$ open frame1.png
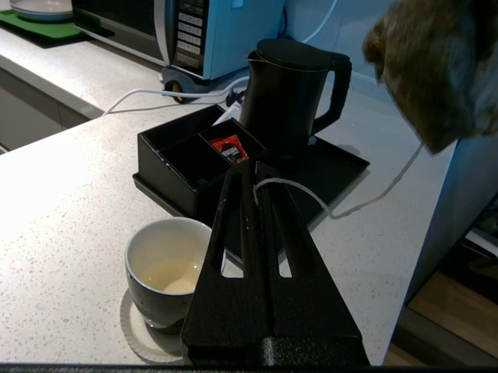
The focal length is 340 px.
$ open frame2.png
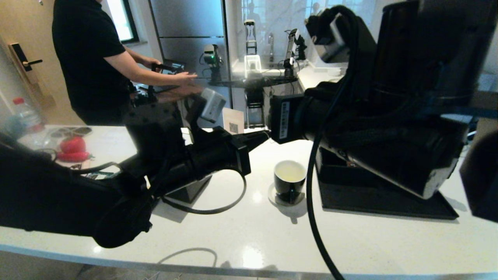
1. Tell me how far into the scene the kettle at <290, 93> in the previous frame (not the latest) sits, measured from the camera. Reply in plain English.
It's about 19.6in away.
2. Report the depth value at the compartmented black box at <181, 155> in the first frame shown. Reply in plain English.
18.9in or so.
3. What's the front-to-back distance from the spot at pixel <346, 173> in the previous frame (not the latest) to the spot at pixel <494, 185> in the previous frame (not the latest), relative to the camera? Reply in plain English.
11.7in, approximately.
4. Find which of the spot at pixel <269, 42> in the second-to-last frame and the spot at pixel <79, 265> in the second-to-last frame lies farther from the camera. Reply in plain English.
It would be the spot at pixel <269, 42> in the second-to-last frame.
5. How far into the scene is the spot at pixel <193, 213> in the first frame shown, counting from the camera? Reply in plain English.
Roughly 17.5in from the viewpoint.
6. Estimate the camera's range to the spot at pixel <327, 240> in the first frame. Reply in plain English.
19.2in, roughly.
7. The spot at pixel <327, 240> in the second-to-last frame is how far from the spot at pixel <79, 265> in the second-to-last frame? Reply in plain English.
roughly 13.0in
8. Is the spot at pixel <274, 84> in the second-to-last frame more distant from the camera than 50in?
no
